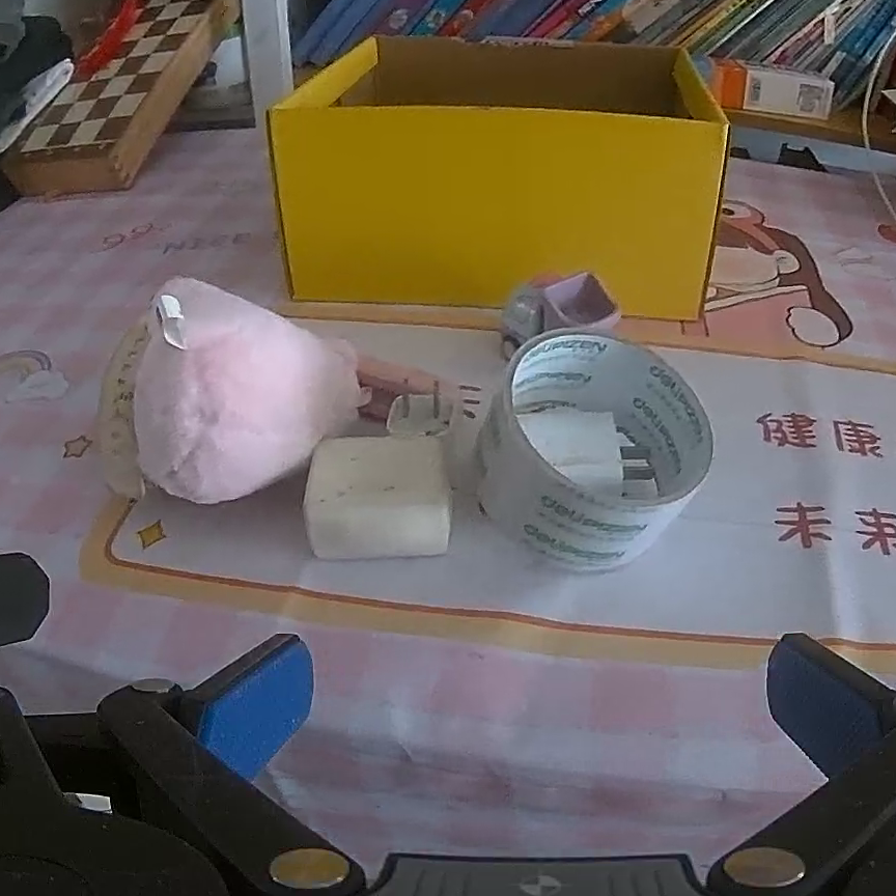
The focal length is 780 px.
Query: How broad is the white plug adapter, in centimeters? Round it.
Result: Roughly 5 cm.
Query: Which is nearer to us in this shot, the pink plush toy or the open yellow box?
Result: The pink plush toy.
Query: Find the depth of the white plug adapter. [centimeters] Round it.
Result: Roughly 28 cm.
